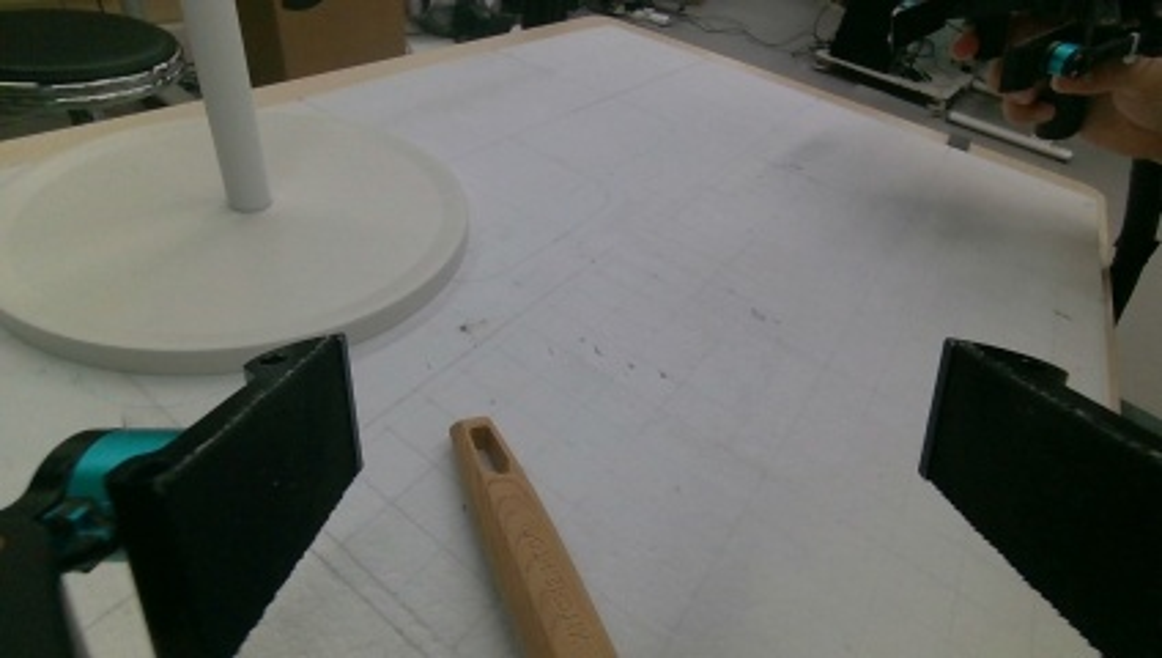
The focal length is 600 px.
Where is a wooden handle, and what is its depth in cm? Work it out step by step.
Pixel: (544, 588)
Edges: (490, 560), (555, 530)
Apparent span = sqrt((555 - 490)**2 + (560 - 530)**2) = 72 px
Actual span ~ 2.1 cm
Depth = focal length * actual span / apparent span = 600 * 2.1 / 72 = 17.5 cm
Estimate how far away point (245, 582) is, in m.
0.07
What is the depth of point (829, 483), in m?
0.23
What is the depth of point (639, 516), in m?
0.21
